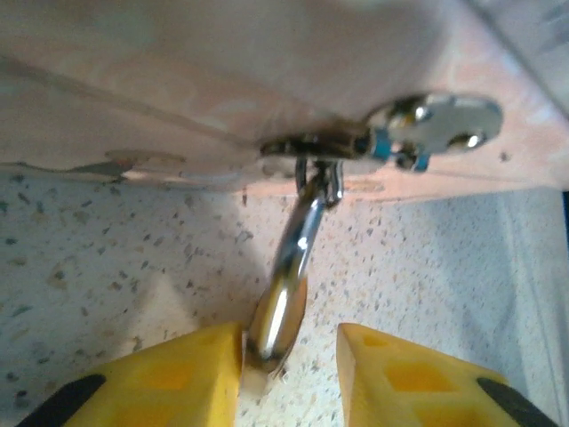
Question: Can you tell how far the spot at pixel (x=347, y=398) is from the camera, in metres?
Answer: 0.083m

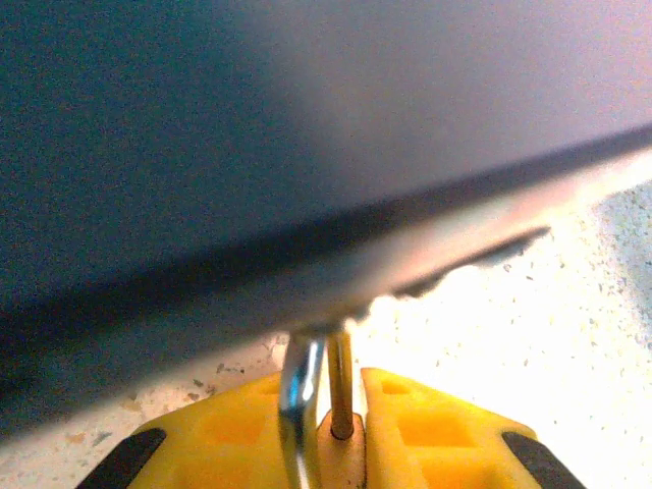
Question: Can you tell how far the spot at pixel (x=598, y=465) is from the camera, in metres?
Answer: 0.155m

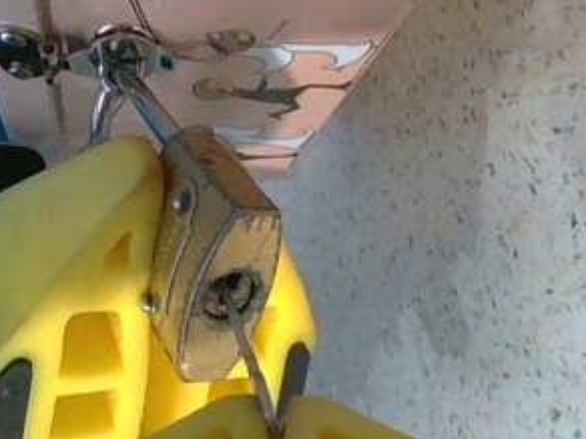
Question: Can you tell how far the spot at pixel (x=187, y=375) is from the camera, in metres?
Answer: 0.121m

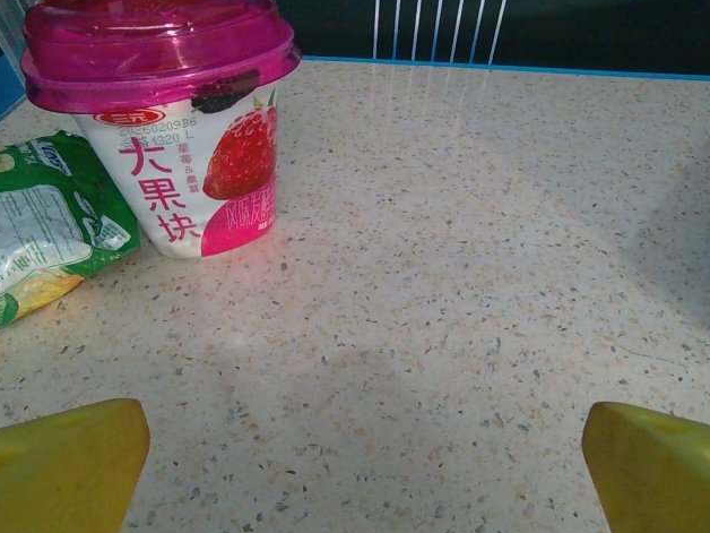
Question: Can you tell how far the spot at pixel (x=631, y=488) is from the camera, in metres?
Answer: 0.078m

